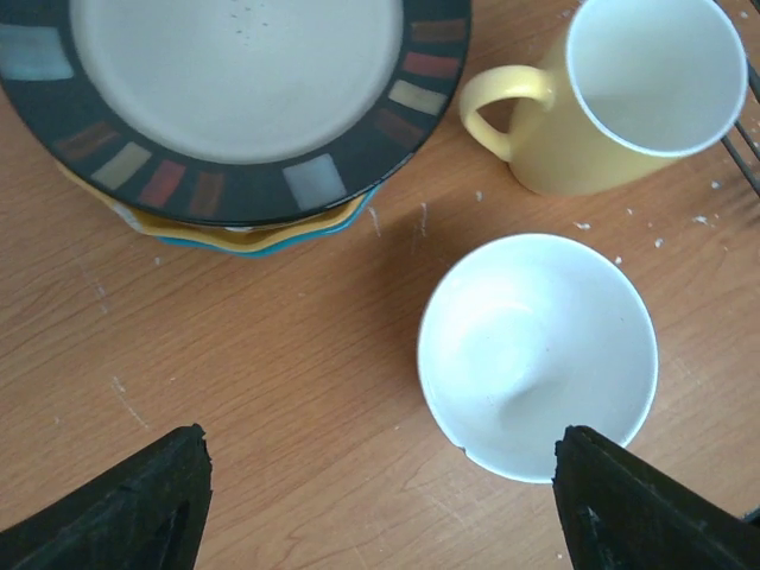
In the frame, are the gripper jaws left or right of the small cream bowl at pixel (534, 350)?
left

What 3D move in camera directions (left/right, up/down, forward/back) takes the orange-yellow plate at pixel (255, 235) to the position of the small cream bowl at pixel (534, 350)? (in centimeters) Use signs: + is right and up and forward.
(+15.3, -6.3, +4.9)

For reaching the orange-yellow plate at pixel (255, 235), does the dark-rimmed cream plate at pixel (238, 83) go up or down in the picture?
down

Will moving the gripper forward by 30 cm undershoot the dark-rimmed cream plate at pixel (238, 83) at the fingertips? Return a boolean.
false

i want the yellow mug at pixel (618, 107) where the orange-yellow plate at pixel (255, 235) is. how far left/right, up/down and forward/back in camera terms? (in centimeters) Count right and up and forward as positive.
(-19.5, -7.6, -3.3)

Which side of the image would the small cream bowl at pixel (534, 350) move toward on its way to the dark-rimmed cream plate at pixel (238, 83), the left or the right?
left

